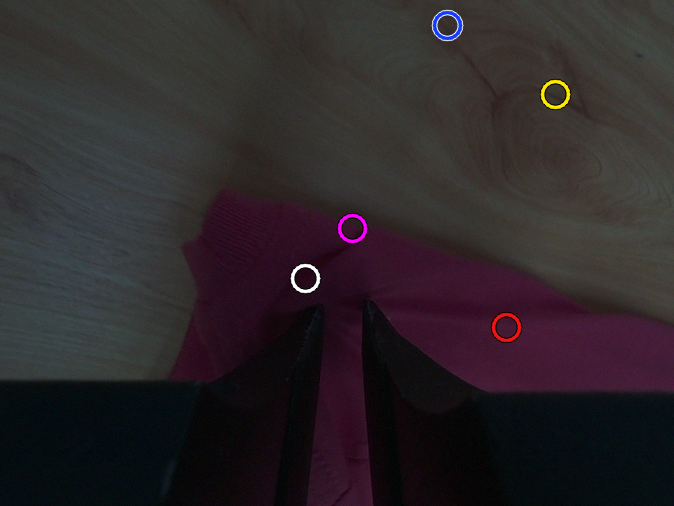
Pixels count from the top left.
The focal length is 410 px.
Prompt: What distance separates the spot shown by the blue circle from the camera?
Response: 5.4 in

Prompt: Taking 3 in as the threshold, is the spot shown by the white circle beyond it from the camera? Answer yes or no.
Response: yes

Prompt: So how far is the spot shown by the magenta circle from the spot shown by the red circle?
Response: 3.5 in

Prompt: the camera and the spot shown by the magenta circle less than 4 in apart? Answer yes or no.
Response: no

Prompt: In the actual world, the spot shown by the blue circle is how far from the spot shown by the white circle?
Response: 3.9 in

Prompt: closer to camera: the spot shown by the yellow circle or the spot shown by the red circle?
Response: the spot shown by the yellow circle

